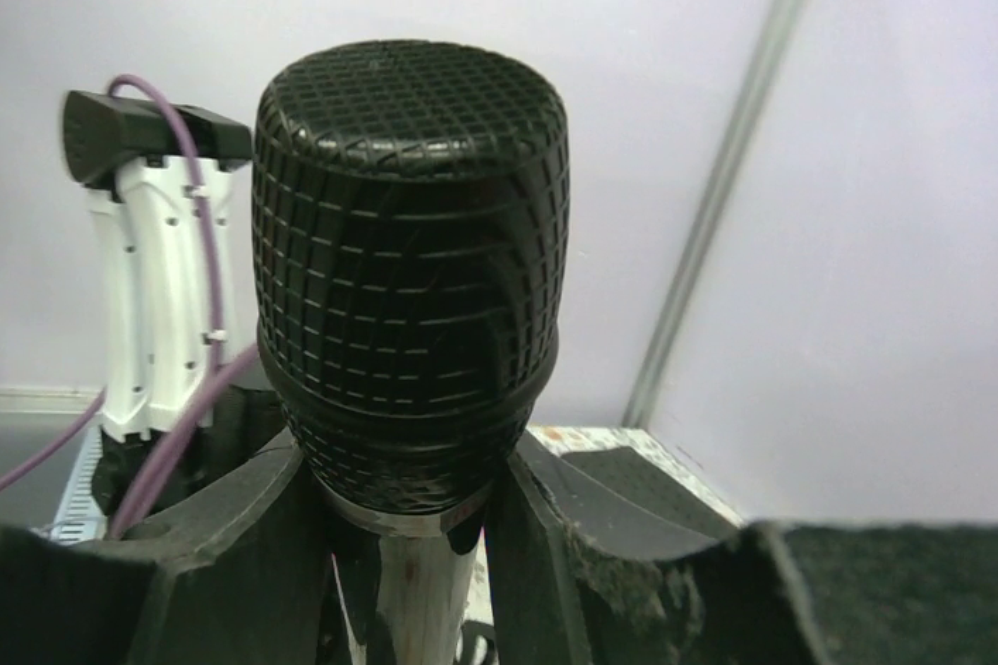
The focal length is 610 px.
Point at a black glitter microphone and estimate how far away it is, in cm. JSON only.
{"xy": [414, 157], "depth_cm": 5.9}
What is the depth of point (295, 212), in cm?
6.4
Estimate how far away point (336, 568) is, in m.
0.12
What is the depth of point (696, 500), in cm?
81.4
